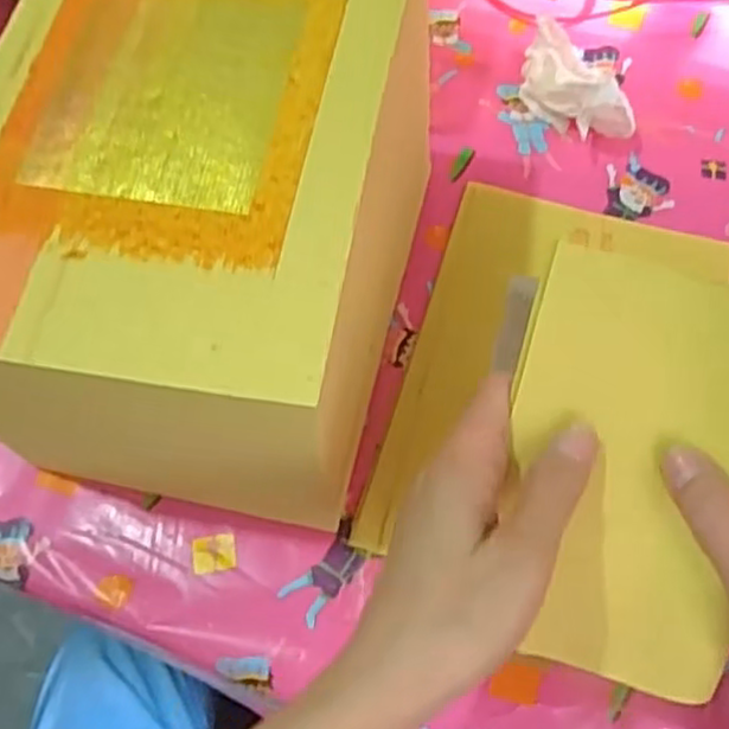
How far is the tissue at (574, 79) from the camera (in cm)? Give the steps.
Edge pixels: (525, 51), (632, 136)
Physical span ≈ 8.6 cm
Apparent span = sqrt((632 - 525)^2 + (136 - 51)^2) = 137 px
Focal length ≈ 830 px
Distance = focal length * physical span / apparent span = 830 * 8.6 / 137 = 52.1 cm
